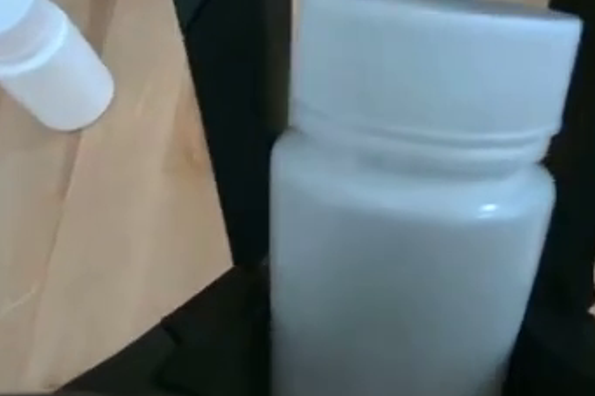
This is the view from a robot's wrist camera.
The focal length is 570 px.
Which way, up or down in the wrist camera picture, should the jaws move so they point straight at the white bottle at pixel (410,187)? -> Up.
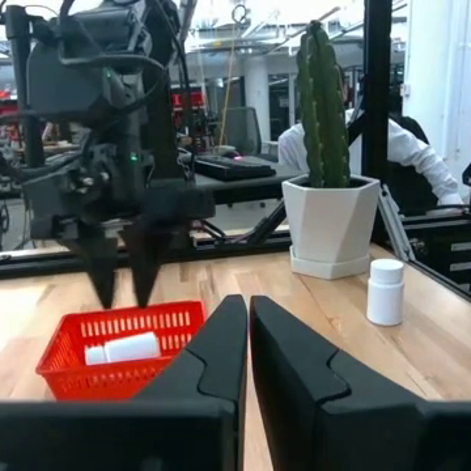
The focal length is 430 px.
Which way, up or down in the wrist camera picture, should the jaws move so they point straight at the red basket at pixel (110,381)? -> Down.
